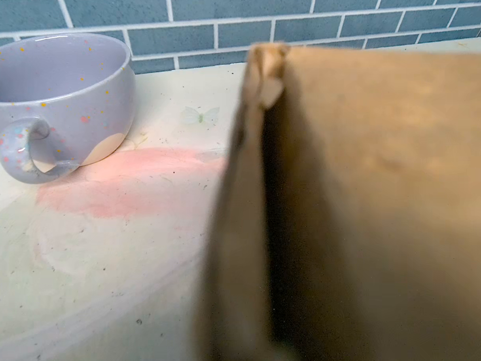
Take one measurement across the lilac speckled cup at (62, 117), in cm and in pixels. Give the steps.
Physical size ≈ 12.5 cm
Opposite edges: (29, 39), (83, 164)
Size in the image = √((83 - 29)² + (164 - 39)²) = 136 px
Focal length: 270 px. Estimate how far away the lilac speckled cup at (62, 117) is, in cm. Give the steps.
Depth = focal length × physical size / size in the image = 270 × 12.5 / 136 = 24.8 cm
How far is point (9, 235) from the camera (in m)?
0.19
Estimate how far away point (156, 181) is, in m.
0.23
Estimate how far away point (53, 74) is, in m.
0.26
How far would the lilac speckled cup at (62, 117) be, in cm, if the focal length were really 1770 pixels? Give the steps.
Depth = focal length × physical size / size in the image = 1770 × 12.5 / 136 = 162.7 cm
